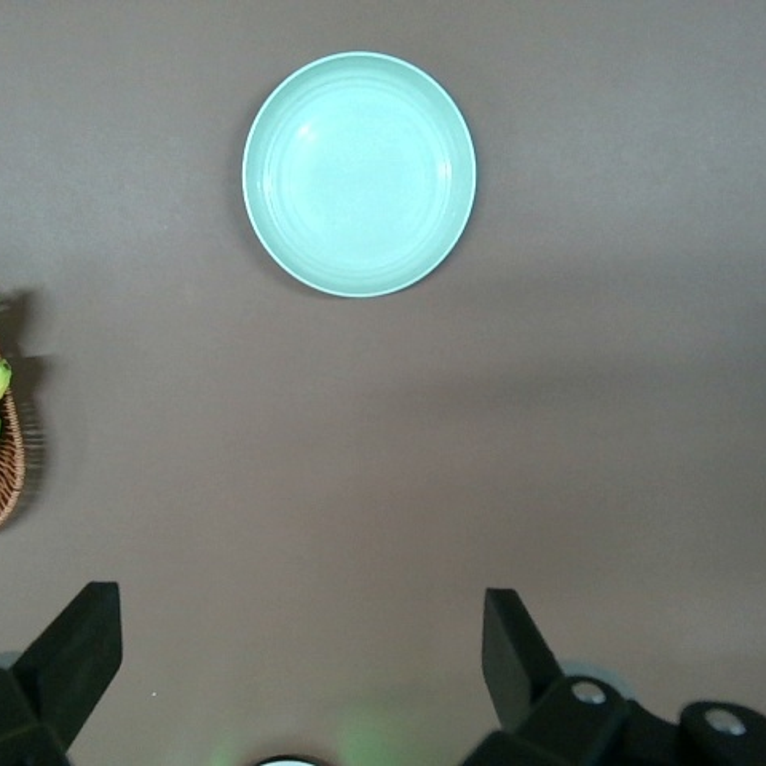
- How wide is the plate located at (x=359, y=152), so I know how far to open the claw?
[A] 35.8cm [B] 64.9cm [C] 19.7cm [D] 117.6cm
- C
